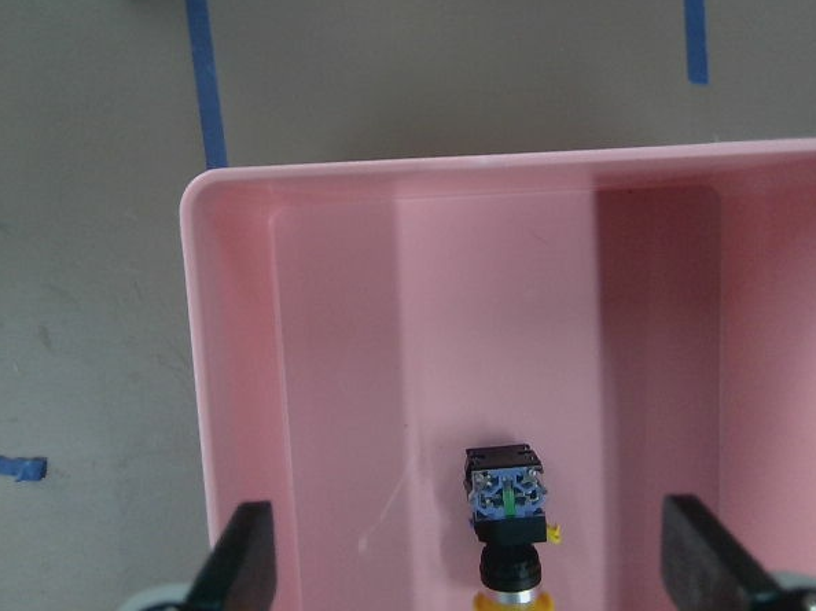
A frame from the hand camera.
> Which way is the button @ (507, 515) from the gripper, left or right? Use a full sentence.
The side of the gripper that the button @ (507, 515) is on is the right.
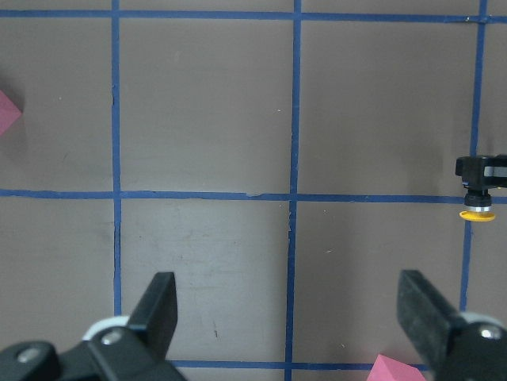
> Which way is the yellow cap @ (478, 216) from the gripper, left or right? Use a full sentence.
The side of the gripper that the yellow cap @ (478, 216) is on is the right.
